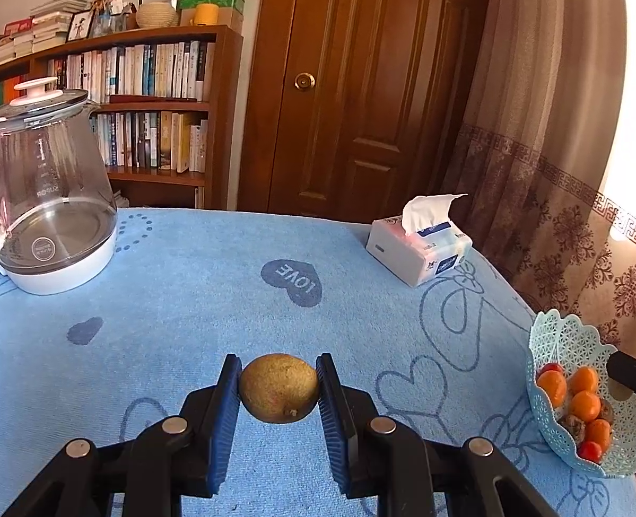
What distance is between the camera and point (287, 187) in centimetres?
128.0

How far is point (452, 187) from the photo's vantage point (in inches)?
40.89

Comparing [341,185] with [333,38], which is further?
[341,185]

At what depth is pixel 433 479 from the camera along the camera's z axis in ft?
0.210

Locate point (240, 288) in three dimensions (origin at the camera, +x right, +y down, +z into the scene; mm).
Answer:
(-76, 29, 314)

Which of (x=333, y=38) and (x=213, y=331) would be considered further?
(x=333, y=38)

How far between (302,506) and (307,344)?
13.7 cm

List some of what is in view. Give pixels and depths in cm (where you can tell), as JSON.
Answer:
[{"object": "glass kettle", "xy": [43, 195]}, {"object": "brownish-green round fruit", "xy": [279, 394], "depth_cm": 10.0}, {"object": "tissue box", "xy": [420, 248], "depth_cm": 36.7}]

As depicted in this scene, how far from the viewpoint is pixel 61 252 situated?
22.9 centimetres

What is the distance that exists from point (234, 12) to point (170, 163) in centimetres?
58.7

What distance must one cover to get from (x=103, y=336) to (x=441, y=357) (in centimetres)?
30.3

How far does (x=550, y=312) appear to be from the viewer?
300mm

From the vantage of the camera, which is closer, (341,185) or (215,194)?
(215,194)

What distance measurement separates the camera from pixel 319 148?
1204mm

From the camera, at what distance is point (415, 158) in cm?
121.4

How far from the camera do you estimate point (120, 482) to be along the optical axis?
54 mm

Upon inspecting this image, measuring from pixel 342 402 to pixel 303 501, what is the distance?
129mm

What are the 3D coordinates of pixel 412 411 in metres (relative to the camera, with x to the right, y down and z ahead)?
(0.078, 0.119, 0.231)
